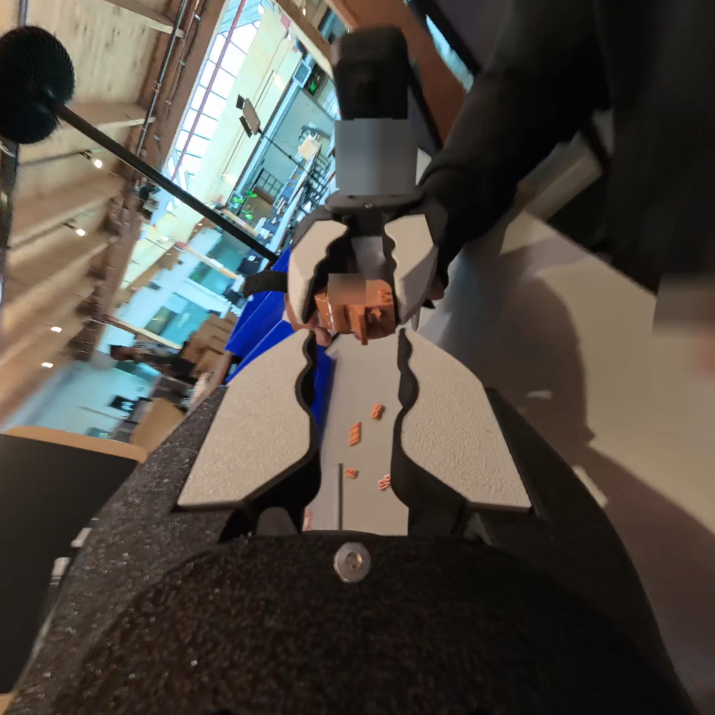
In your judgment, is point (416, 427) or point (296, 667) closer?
point (296, 667)

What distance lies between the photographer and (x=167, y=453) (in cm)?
7.1

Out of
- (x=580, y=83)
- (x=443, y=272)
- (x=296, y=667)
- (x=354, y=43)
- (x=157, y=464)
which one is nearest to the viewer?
(x=296, y=667)

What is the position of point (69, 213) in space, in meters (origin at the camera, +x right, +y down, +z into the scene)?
(-3.908, -1.955, 4.065)

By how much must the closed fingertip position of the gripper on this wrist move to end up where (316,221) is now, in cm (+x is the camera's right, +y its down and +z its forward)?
(-2.8, -8.3, 6.5)

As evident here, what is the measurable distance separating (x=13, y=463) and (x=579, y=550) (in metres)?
0.735

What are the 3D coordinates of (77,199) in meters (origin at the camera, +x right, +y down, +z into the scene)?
(-3.944, -2.220, 4.222)

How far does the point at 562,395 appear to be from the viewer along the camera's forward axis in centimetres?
18.9

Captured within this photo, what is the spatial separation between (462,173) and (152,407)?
6.957 ft

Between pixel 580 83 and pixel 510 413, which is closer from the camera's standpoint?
pixel 510 413

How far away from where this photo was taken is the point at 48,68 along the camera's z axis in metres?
1.092

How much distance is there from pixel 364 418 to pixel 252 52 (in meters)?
6.728

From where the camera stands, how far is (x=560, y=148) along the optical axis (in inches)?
54.28

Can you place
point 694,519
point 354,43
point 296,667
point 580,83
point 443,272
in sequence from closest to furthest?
point 296,667 < point 694,519 < point 354,43 < point 443,272 < point 580,83

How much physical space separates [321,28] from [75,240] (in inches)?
201.35

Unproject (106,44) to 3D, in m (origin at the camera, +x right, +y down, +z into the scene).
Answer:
(-2.883, -3.594, 3.449)

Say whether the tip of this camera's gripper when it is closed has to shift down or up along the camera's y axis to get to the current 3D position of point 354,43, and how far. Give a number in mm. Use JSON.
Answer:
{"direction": "up", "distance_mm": 165}

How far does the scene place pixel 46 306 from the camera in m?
4.967

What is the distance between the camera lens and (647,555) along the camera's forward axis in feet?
0.427

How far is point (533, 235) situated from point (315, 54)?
582.5 centimetres

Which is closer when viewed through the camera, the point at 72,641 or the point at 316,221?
the point at 72,641

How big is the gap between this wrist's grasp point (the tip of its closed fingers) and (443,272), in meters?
0.121

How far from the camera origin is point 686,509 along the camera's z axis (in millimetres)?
127

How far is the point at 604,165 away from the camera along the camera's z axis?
75.0cm

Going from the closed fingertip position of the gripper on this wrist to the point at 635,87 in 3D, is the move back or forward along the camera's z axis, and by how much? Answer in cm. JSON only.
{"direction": "forward", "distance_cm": 6.5}

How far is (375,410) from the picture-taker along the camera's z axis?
32.8cm

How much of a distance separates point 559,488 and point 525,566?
2.2 centimetres
